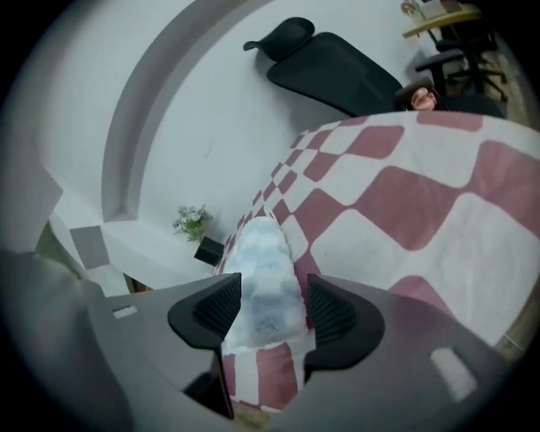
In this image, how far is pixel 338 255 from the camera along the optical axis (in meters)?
0.117

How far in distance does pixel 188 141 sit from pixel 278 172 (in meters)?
0.435

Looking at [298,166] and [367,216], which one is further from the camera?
[298,166]

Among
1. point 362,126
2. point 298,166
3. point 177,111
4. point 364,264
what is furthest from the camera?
point 177,111

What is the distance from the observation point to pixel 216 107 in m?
0.422

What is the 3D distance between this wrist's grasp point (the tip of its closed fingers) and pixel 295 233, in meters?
0.103

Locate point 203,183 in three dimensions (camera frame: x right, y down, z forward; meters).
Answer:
(-0.325, -0.148, 0.563)

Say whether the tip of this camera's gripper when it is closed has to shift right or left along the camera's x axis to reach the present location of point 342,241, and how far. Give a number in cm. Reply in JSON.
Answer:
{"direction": "right", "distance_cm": 8.1}

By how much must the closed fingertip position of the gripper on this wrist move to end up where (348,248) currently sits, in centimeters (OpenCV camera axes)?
(8.2, -1.9, 0.5)

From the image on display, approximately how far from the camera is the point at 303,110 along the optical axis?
466 mm

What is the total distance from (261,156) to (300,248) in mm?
490

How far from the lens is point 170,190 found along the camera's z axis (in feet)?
1.807

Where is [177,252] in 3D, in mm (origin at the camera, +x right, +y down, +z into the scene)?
(-569, 234, 655)

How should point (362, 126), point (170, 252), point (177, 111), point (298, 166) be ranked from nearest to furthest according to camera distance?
point (362, 126) < point (298, 166) < point (177, 111) < point (170, 252)

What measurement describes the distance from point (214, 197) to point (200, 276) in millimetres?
464

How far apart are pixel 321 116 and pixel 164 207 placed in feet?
3.041

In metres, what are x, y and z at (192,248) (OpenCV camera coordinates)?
(-0.507, 0.222, 0.733)

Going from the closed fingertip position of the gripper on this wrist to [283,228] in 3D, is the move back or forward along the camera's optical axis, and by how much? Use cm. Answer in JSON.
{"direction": "forward", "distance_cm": 12.6}

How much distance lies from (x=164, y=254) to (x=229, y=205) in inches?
19.08

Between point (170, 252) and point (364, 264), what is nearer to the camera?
point (364, 264)

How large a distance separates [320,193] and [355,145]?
0.098 metres

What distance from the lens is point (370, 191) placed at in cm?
11.5

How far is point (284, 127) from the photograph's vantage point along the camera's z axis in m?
0.496

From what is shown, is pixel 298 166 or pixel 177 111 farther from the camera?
pixel 177 111

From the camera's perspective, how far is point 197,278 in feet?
2.026

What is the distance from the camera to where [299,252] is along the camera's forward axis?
16.7cm

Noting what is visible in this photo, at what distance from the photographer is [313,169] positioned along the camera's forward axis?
24.6 cm
